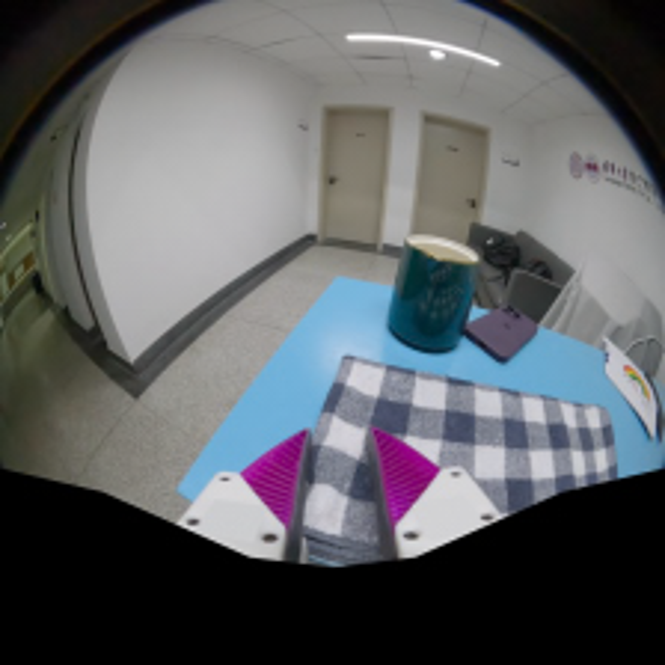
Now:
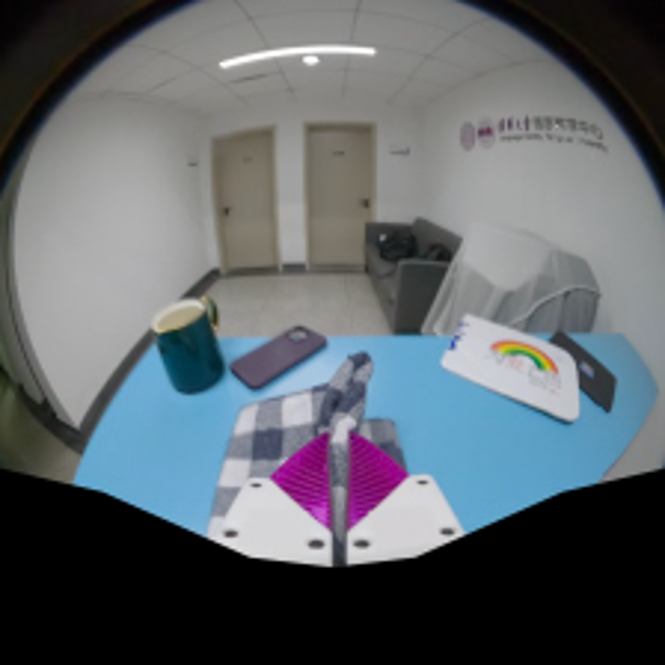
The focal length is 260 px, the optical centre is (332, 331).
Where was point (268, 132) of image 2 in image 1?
[385, 113]
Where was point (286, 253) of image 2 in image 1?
[388, 235]
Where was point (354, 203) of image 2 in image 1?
[462, 201]
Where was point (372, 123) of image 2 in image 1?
[488, 128]
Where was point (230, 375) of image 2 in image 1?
[464, 340]
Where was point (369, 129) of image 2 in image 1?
[484, 133]
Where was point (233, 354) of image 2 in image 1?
hidden
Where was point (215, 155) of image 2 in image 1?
[326, 124]
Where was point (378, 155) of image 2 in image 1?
[490, 160]
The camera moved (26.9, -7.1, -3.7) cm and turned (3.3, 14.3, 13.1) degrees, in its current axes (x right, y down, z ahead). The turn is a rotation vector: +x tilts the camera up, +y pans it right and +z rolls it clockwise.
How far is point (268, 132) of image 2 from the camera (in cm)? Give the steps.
Match in image 1: (385, 113)
Lens distortion: too large to triangulate
Depth by eye ≈ 274.0 cm
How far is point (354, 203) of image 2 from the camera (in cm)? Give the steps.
Match in image 1: (462, 201)
Lens distortion: too large to triangulate
Depth by eye ≈ 333.5 cm
